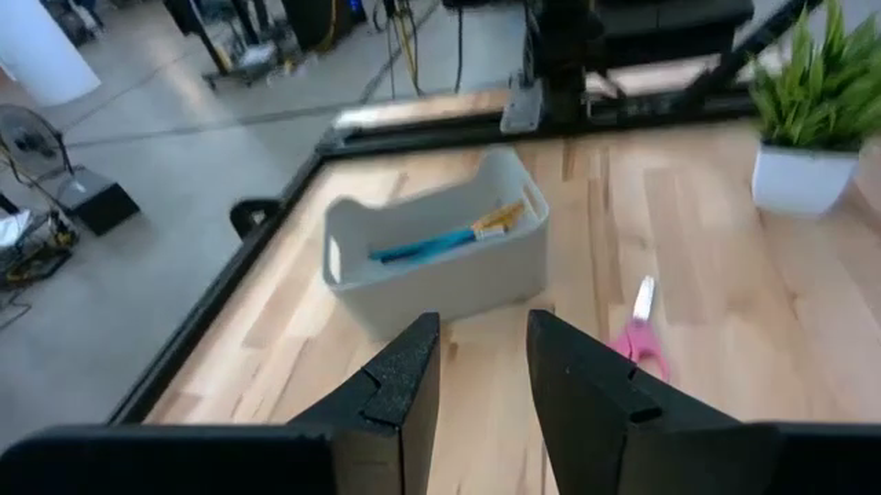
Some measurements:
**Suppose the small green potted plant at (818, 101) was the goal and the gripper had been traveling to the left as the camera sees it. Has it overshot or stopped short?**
overshot

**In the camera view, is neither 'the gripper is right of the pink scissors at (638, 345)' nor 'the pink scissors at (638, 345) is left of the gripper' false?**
no

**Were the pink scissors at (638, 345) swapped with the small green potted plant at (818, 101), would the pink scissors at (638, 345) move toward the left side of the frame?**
no

